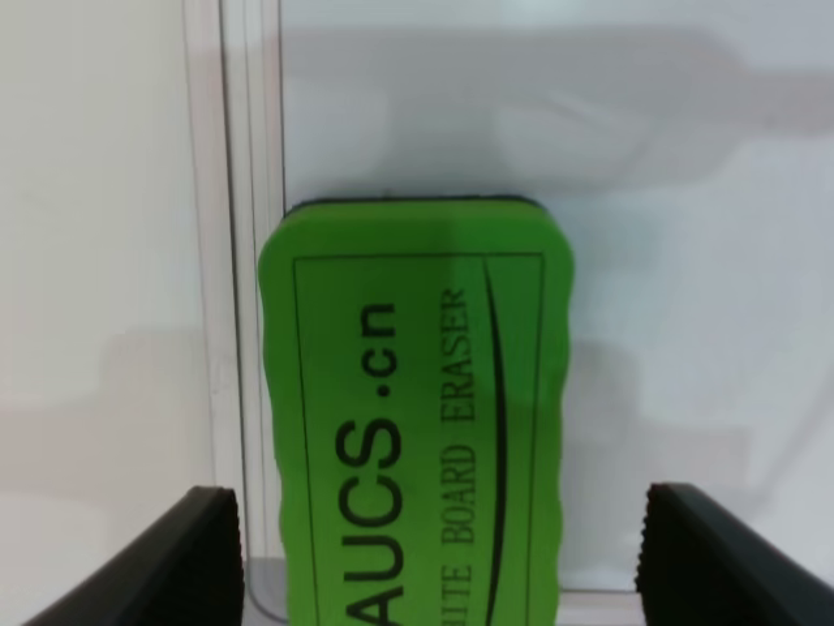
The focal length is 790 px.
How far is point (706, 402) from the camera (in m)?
0.18
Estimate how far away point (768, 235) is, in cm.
16.5
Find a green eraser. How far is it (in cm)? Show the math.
Location: (415, 313)
Opposite edges: (274, 412), (559, 412)
Span in the image = 559 - 274 = 285 px
Real span ~ 5.6 cm
Depth = focal length * real span / span in the image = 790 * 5.6 / 285 = 15.5 cm
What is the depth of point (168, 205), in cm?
16.5
